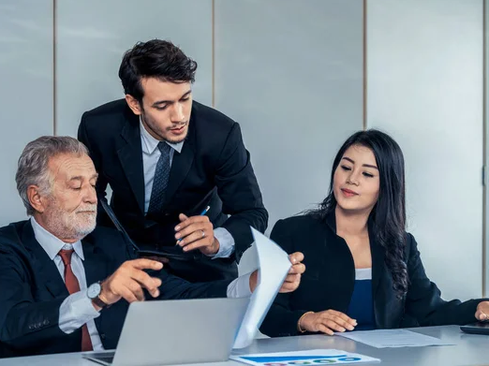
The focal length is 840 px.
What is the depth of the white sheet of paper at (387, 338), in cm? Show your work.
Opposite edges: (335, 334), (453, 344)
Actual size: about 34.6 cm
Size in pixels = sqrt((453 - 335)^2 + (344 - 334)^2) = 118 px
Depth = focal length * actual size / size in pixels = 840 * 34.6 / 118 = 246.3 cm
